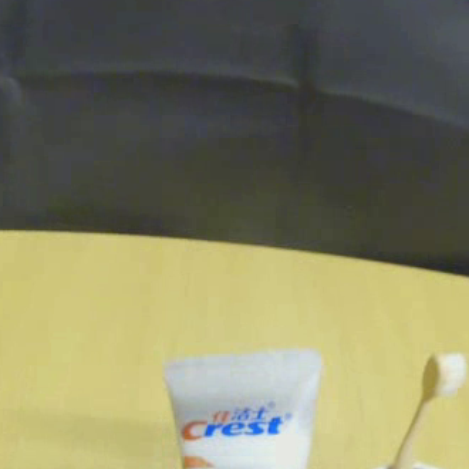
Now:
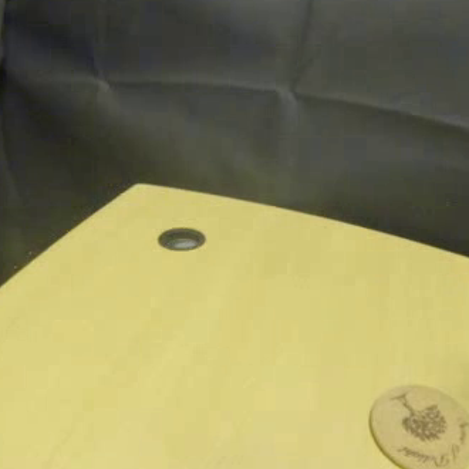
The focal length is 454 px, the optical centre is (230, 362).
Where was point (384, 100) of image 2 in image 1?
[126, 61]
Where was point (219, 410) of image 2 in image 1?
out of view
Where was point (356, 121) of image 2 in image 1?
[93, 97]
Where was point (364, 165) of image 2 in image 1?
[115, 152]
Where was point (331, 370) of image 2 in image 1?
out of view
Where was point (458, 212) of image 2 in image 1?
[250, 191]
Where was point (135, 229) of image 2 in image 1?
out of view
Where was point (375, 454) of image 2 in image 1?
out of view
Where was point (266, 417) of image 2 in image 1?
out of view
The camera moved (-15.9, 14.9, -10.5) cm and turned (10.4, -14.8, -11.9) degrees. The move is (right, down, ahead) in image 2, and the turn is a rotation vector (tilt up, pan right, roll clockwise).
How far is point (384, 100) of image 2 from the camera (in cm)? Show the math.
Match in image 1: (126, 61)
Lens distortion: too large to triangulate
Depth ≈ 53.0 cm
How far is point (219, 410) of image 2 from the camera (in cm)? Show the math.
Match in image 1: out of view, so can't triangulate
Depth ≈ 36.0 cm
